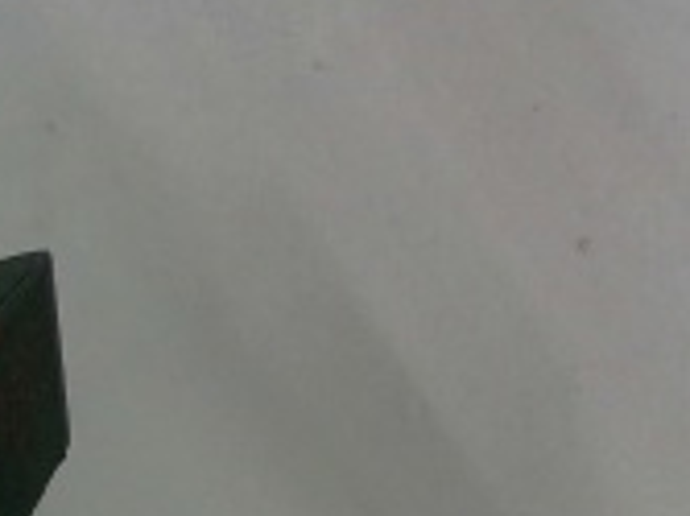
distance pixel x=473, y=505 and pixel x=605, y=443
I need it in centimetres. About 2.8 cm
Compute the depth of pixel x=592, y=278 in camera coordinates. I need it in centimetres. About 17.0 cm
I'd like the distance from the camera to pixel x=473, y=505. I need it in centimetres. About 17.1 cm
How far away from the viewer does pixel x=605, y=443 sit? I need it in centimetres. About 17.0 cm
